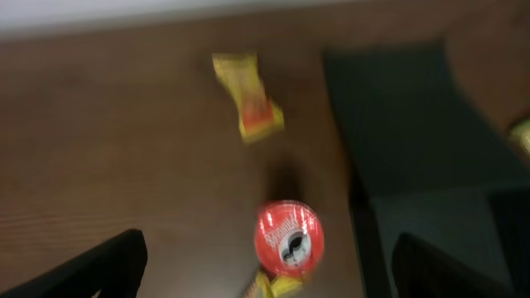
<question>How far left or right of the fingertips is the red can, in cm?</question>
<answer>right: 2cm</answer>
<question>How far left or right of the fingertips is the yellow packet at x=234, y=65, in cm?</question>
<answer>left: 5cm</answer>
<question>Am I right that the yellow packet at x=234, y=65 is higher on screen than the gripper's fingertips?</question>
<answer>yes</answer>
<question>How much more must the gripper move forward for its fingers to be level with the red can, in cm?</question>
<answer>13cm</answer>
